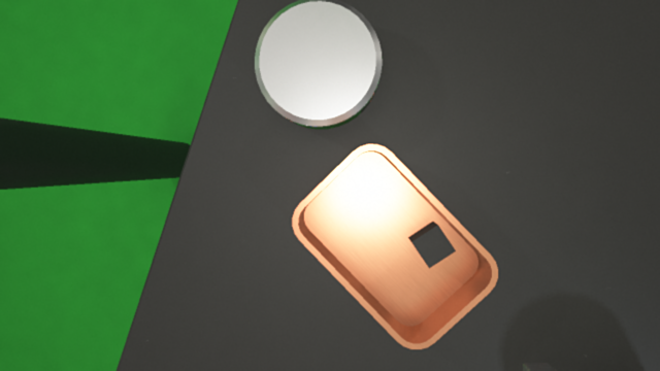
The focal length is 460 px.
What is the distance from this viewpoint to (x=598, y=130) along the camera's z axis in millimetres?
327

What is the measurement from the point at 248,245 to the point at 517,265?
0.650ft

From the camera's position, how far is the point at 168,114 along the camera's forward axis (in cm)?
116.6

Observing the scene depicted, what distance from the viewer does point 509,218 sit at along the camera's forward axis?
0.333m

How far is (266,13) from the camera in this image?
0.337m

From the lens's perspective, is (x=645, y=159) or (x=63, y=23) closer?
(x=645, y=159)

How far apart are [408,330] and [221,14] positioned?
102.8 cm

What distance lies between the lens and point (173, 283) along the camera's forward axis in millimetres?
350

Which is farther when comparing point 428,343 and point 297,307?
point 297,307

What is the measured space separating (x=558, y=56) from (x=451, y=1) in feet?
0.280

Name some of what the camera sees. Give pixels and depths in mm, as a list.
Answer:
- can (319, 63): 302 mm
- cube (431, 244): 313 mm
- tray (383, 253): 337 mm

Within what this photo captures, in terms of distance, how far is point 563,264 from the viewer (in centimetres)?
33.3

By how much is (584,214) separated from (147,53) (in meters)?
1.109

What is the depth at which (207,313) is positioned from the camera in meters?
0.350

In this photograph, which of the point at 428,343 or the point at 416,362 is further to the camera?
the point at 416,362

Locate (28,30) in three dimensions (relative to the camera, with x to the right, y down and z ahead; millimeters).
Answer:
(-771, -397, 1178)

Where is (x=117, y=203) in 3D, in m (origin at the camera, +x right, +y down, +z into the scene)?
(-0.547, 0.046, 1.184)

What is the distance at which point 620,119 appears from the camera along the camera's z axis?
0.326 metres
